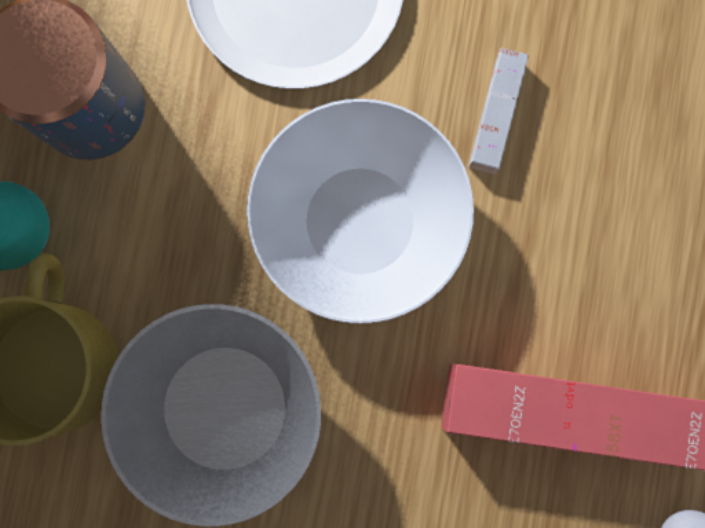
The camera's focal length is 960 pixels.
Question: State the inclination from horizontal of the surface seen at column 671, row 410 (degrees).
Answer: 0

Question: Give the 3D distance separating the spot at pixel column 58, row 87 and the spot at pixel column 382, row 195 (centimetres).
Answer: 21.6

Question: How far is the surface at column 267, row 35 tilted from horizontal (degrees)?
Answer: 0

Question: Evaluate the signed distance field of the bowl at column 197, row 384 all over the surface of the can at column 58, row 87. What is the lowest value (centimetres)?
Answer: 11.9

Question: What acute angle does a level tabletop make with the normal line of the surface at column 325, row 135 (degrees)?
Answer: 34

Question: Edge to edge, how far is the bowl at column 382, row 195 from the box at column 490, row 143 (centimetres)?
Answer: 2.4

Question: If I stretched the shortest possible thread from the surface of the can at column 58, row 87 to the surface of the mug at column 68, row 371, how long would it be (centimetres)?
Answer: 6.7

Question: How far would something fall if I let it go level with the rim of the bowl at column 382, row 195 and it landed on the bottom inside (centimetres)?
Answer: 5.1

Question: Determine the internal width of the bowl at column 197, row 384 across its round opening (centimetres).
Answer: 12.3

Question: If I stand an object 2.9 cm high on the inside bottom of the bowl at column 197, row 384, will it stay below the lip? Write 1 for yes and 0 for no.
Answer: 1

